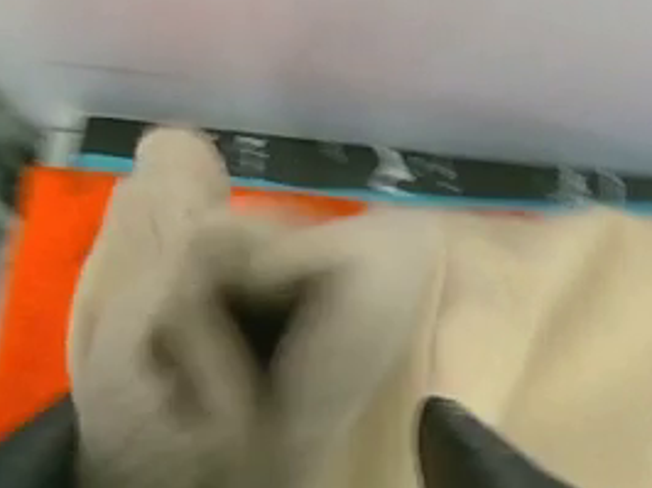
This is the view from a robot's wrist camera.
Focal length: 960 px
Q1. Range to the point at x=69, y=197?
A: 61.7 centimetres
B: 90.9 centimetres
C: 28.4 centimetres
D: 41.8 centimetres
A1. C

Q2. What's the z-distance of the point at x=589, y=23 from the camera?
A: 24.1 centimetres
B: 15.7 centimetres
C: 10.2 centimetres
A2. A

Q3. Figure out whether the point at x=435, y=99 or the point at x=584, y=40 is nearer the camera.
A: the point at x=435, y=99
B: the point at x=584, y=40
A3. B

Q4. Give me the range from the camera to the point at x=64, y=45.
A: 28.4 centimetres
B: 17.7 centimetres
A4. A

